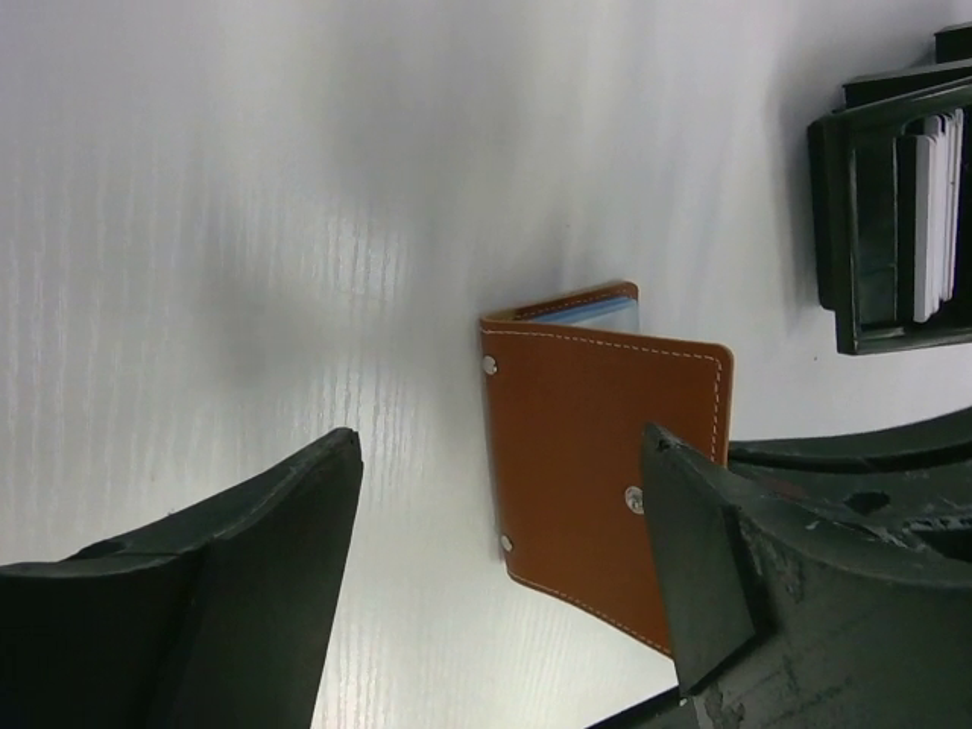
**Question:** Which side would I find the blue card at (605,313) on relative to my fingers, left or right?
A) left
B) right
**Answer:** B)

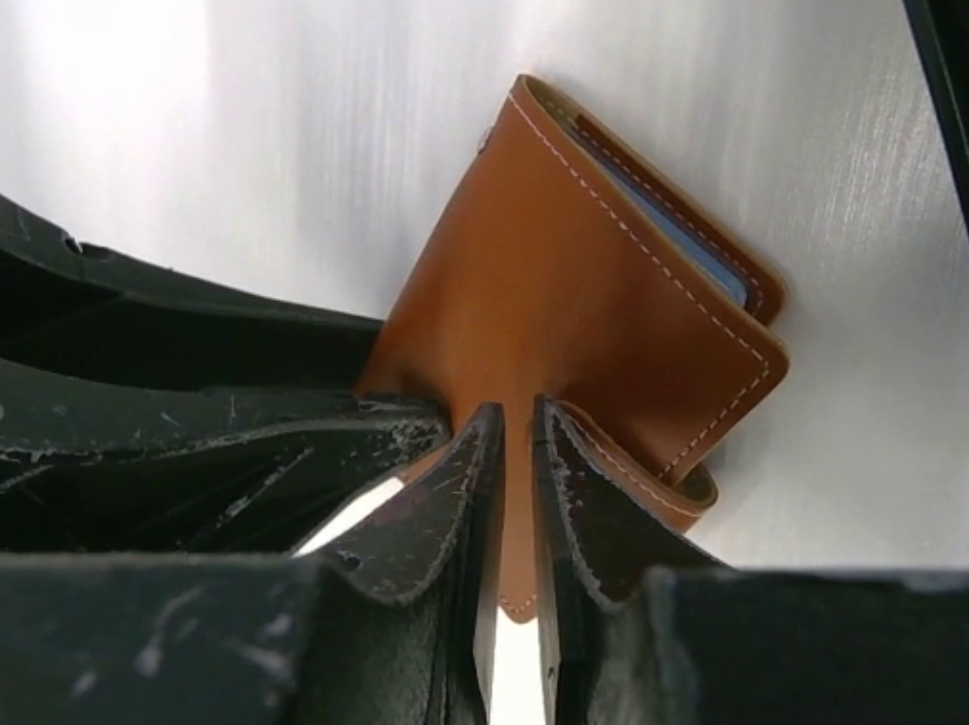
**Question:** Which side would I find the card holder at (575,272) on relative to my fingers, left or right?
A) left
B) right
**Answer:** B)

